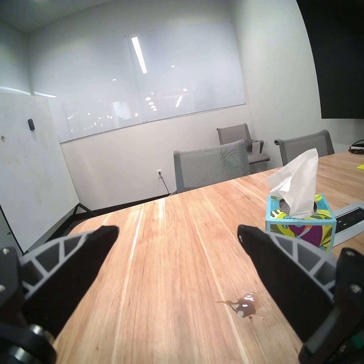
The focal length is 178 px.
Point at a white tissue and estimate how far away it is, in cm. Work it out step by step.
Location: (296, 183)
Opposite edges: (287, 163), (314, 202)
Size in the image = √((314 − 287)² + (202 − 163)²) = 47 px
Physical size ≈ 7.8 cm
Depth = focal length × physical size / size in the image = 178 × 7.8 / 47 = 29.5 cm
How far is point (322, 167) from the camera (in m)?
0.816
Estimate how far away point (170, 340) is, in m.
0.245
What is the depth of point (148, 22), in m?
2.071
